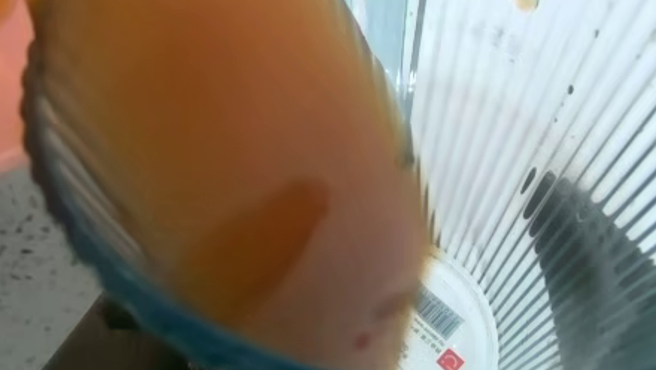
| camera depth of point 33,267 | 15.6 centimeters |
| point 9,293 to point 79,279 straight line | 2.4 centimeters |
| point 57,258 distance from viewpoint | 16.3 centimeters |
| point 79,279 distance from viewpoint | 17.0 centimeters |
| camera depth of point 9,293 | 14.9 centimeters |
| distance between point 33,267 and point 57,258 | 0.8 centimeters |
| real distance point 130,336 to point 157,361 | 0.6 centimeters |
